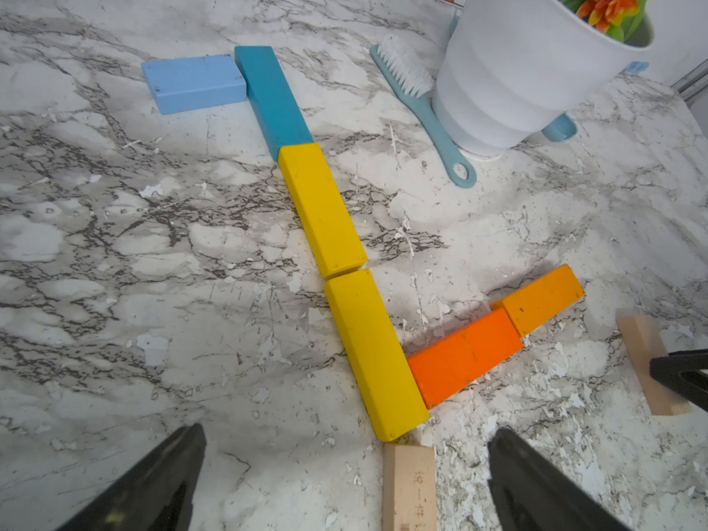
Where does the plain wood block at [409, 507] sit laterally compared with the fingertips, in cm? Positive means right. 3.4
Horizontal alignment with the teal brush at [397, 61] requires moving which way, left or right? right
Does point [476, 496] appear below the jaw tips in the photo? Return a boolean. true
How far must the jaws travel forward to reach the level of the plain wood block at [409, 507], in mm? 22
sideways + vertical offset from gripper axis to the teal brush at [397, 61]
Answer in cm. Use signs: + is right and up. [5.3, 12.5]
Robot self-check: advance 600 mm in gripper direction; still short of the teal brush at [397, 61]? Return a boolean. false
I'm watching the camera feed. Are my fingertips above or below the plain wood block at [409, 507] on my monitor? above
